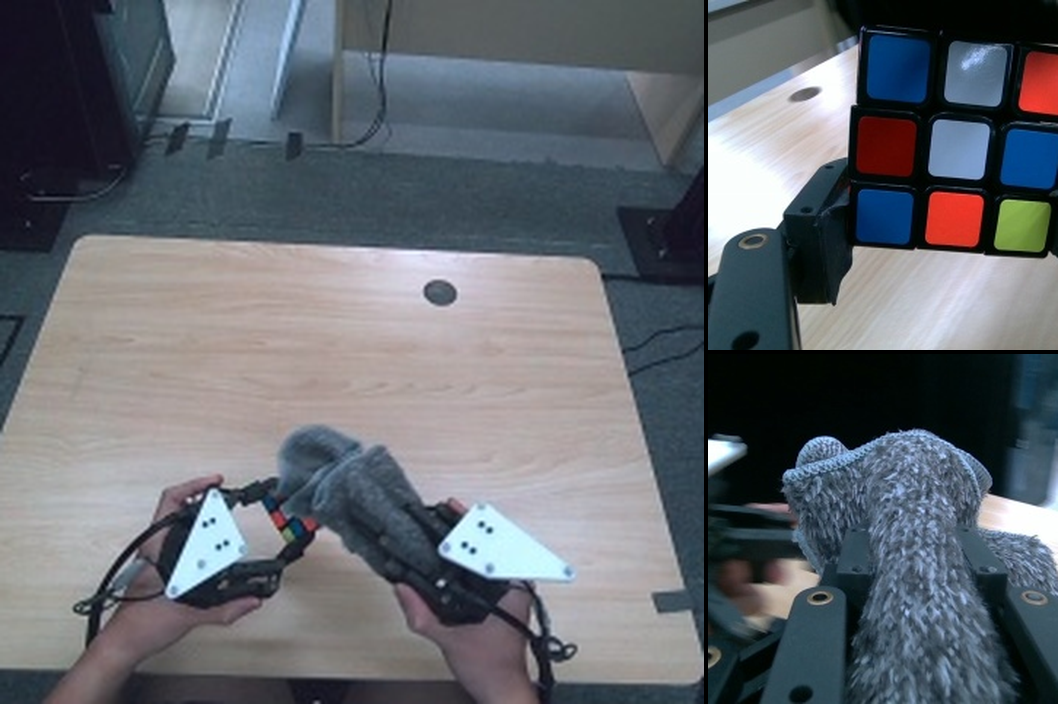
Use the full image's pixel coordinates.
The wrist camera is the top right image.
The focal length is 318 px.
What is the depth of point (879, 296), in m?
0.197
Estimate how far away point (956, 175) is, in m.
0.085
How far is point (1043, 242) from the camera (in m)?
0.088
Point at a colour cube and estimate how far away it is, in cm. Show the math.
Location: (962, 143)
Edges: (950, 249), (974, 37)
Size in pixels = √((974 - 950)² + (249 - 37)²) = 213 px
Physical size ≈ 5.6 cm
Distance = focal length × physical size / size in pixels = 318 × 5.6 / 213 = 8.4 cm
